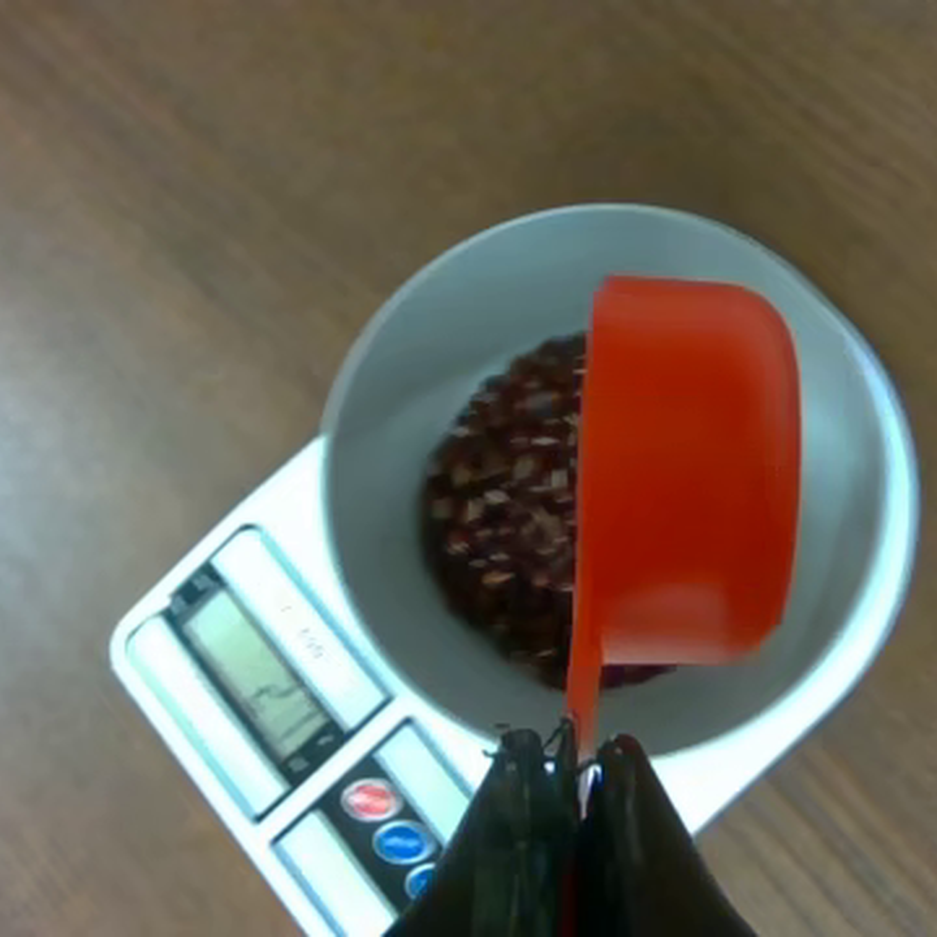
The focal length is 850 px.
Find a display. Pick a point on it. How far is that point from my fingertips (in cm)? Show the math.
Where the fingertips would meet: pixel (584, 777), depth ≈ 9.5 cm
Display: pixel (271, 698), depth ≈ 24.0 cm
Forward = object depth - fingertip depth = 24.0 - 9.5 = 14.5 cm
Right of the fingertips ≈ -8.9 cm
Down from the fingertips ≈ 3.1 cm
Straight-line distance = √(forward² + right² + down²) = √(14.5² + (-8.9)² + 3.1²) = 17.3 cm
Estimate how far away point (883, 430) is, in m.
0.17
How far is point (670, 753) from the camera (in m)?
0.17
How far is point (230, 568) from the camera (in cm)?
24.5
